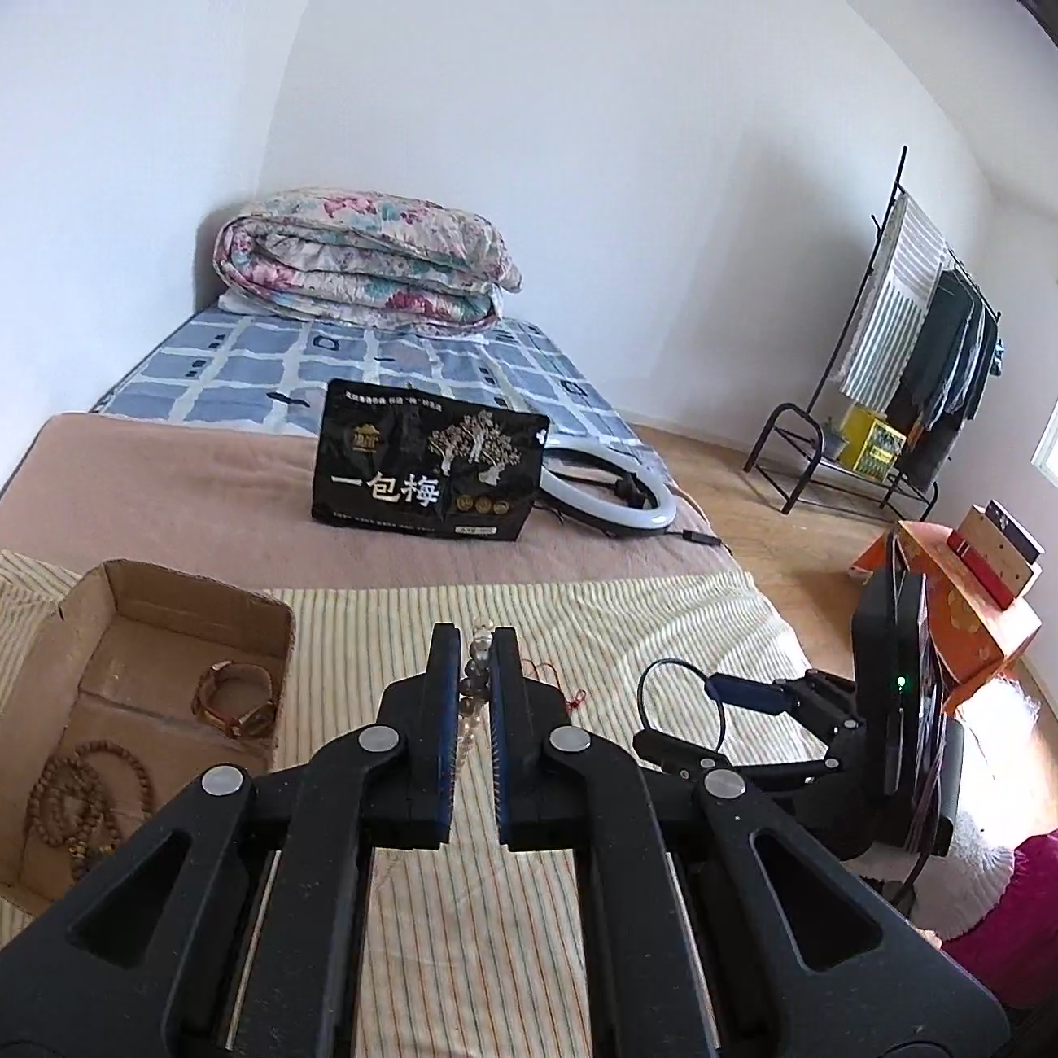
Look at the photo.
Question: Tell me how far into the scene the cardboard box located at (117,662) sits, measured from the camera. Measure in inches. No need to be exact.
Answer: 12

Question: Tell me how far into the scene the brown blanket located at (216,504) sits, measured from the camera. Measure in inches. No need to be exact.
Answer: 19

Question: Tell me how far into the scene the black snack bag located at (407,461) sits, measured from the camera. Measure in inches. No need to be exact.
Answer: 20

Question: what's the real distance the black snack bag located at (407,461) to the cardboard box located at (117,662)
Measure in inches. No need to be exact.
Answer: 13

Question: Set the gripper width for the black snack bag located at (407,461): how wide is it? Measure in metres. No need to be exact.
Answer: 0.15

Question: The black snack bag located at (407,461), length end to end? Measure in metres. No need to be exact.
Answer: 0.23

